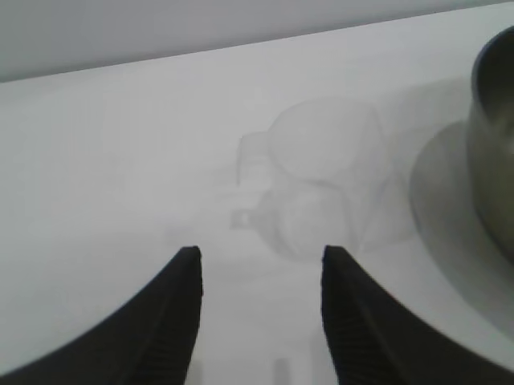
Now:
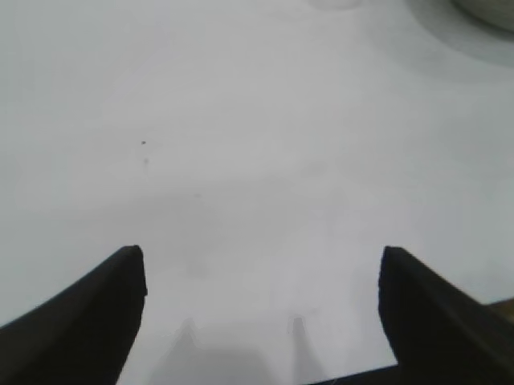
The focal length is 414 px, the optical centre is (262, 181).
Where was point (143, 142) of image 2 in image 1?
out of view
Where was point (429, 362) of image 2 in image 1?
on the gripper
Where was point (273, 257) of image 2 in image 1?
out of view
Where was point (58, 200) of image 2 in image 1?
out of view
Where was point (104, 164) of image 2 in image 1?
out of view
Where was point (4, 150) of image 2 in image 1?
out of view
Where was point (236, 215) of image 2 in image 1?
out of view
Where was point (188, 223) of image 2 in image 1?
out of view
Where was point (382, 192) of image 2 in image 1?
out of view
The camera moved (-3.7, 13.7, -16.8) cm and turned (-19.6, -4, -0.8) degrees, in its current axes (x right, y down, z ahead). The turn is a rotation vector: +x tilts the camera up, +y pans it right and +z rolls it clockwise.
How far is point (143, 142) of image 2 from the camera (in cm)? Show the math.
In image 1: out of view, so can't triangulate
Depth ~ 37.2 cm
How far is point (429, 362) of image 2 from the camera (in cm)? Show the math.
In image 1: it moves with the camera, so can't triangulate
Depth ~ 8.1 cm
